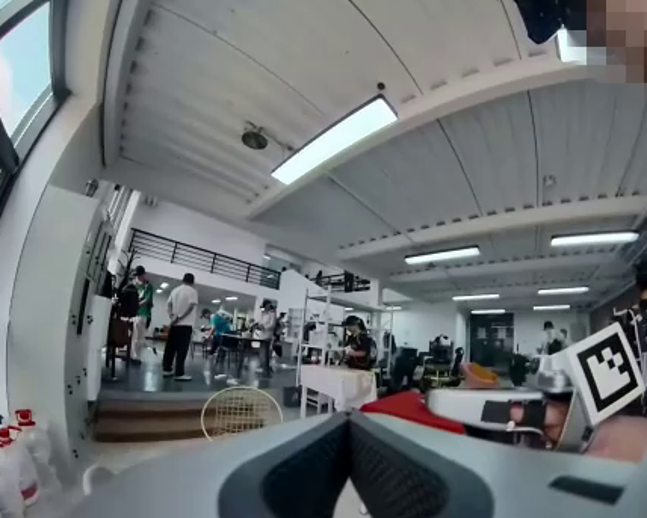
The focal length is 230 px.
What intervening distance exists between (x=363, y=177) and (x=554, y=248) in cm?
360.5

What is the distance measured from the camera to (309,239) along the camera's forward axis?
4004 millimetres

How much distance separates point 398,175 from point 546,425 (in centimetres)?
254.5

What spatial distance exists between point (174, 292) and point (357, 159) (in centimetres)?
311.0

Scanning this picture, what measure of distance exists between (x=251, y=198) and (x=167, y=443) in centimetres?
298.9

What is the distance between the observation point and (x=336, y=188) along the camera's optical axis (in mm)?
2723

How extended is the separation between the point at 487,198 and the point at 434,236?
93.5 cm

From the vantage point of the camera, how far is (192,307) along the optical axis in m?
3.19

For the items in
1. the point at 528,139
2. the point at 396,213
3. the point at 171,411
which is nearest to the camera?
the point at 528,139

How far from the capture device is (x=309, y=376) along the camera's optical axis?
8.818 ft

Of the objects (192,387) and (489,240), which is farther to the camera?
(489,240)

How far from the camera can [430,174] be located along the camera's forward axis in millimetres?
2221

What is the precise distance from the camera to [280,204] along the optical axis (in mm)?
3208

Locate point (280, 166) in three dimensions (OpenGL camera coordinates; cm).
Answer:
(-37.0, 78.8, -193.4)

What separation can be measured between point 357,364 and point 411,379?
146.6cm

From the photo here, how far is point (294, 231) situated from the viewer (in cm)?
380.0

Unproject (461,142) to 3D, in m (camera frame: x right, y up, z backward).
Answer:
(1.180, 1.085, -1.756)

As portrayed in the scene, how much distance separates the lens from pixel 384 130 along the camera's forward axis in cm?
159.4

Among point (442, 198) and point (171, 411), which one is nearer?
point (171, 411)

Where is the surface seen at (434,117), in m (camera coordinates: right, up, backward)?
(0.732, 1.020, -1.394)

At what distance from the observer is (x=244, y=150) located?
7.432 feet

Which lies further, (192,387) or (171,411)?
(192,387)

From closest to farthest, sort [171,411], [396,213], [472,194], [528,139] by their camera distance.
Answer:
1. [528,139]
2. [171,411]
3. [472,194]
4. [396,213]
